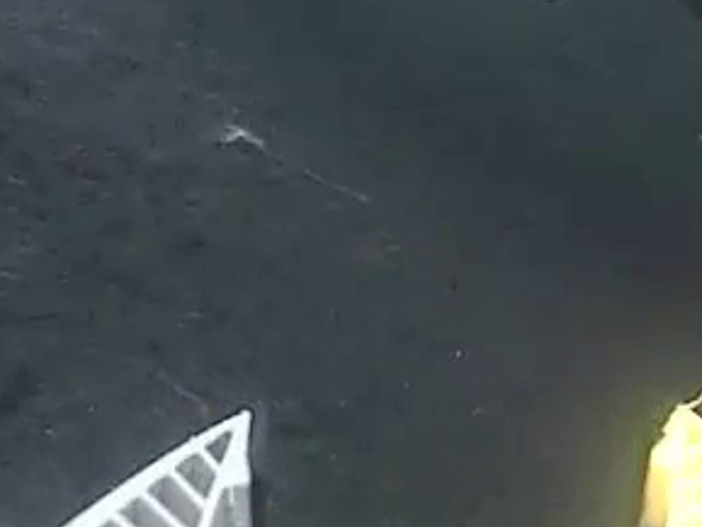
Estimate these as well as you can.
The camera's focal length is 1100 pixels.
> Report the depth value at the spot at (443, 433).
about 0.243 m
> What's the depth to the spot at (316, 20)?
about 0.326 m
> Tell me the distance from the viewpoint to the spot at (132, 127).
about 0.268 m
> Which is farther away in this picture, the spot at (494, 66) or the spot at (338, 506)?
the spot at (494, 66)
> Estimate how far from the lens the spot at (511, 256) is.
about 0.291 m
